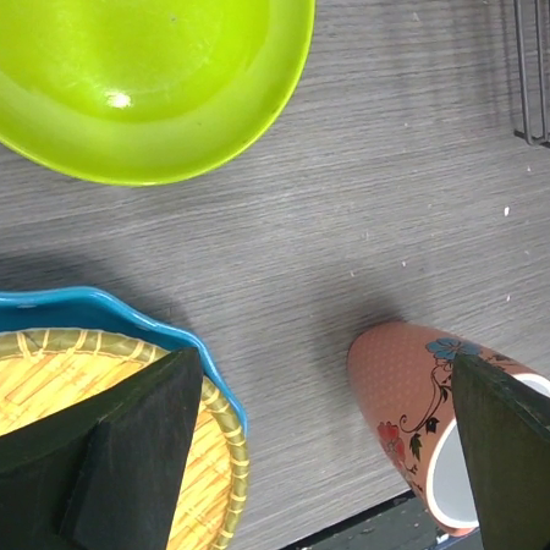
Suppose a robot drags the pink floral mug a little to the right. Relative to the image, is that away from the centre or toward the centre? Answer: Away from the centre.
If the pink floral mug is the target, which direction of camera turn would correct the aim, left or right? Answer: Right.
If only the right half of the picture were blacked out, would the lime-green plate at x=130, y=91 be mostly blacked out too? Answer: No.
